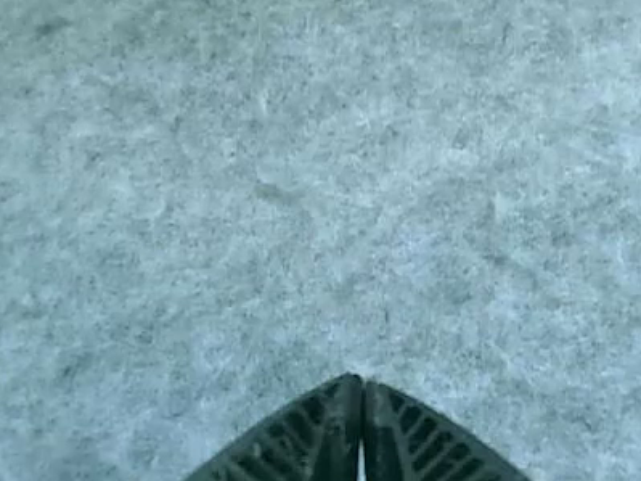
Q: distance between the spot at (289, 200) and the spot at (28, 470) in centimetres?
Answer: 8.6cm
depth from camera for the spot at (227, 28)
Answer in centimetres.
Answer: 20.7cm
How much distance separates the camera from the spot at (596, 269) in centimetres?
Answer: 16.1cm
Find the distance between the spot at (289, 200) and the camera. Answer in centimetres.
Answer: 18.4cm
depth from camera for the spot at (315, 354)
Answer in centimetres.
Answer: 16.9cm
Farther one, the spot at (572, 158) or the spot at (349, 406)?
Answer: the spot at (572, 158)
